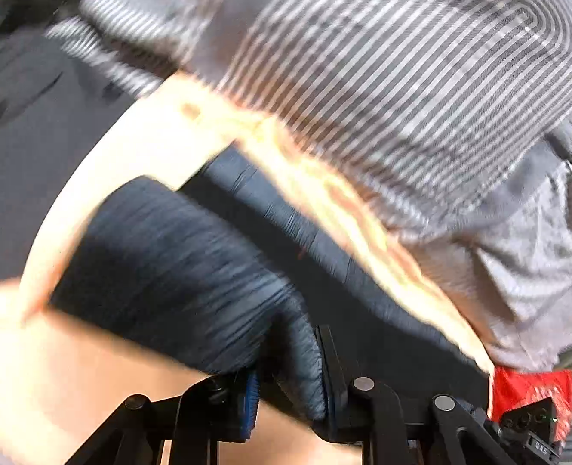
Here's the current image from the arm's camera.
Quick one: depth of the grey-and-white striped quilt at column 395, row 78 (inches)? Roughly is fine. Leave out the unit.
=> 9
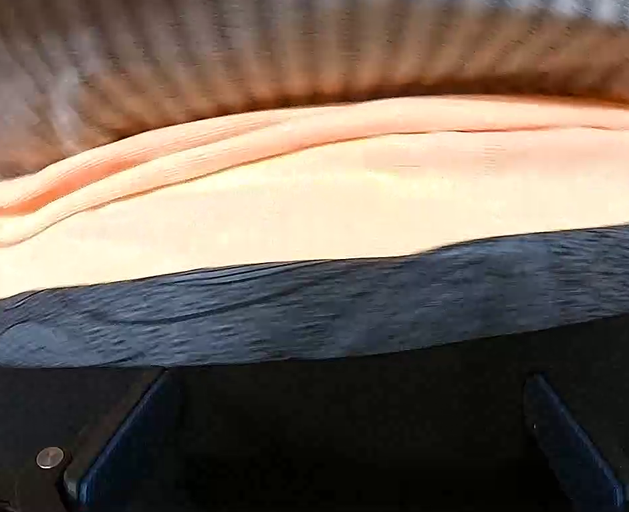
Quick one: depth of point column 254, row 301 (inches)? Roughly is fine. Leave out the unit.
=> 5
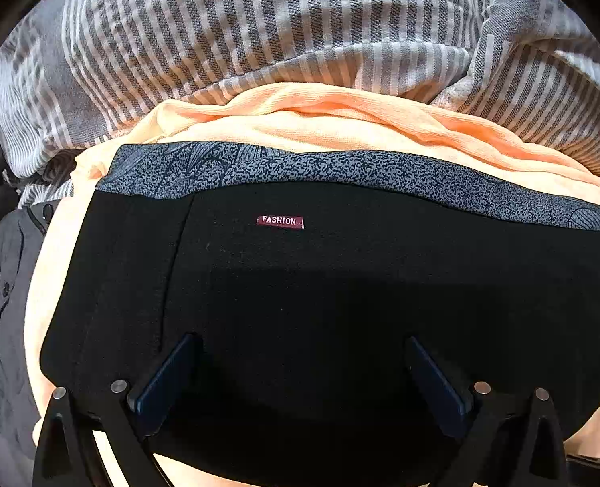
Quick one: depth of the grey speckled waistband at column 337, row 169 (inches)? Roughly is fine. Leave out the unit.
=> 6
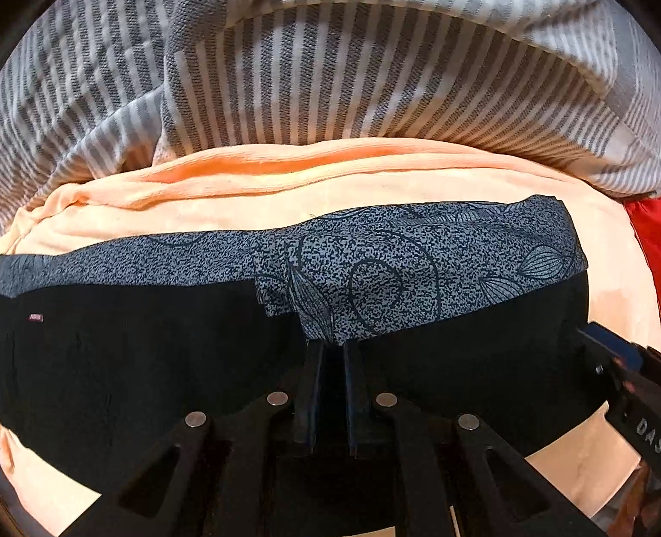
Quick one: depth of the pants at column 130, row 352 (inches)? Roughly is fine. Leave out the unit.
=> 4
